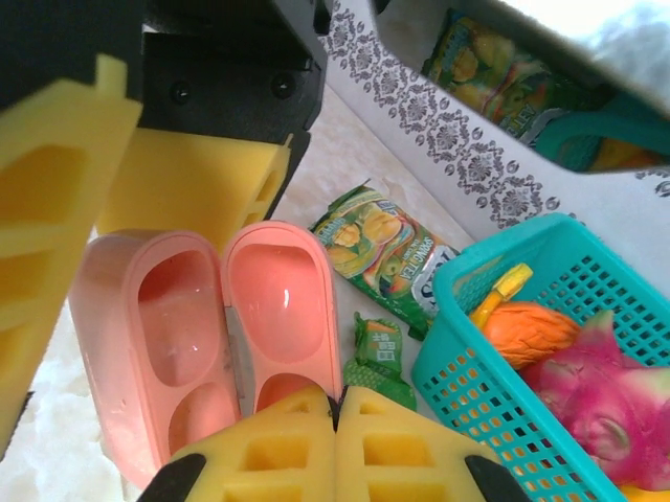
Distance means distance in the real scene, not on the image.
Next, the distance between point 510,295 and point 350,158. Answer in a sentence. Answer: Measured in 3D, the distance from point 510,295 to point 350,158 is 26.7 cm.
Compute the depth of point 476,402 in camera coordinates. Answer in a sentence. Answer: The range from the camera to point 476,402 is 27.0 cm.
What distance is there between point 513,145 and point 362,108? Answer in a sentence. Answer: A straight line from point 513,145 to point 362,108 would be 23.6 cm long.
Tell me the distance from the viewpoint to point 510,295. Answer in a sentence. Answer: Point 510,295 sits 35.8 cm from the camera.
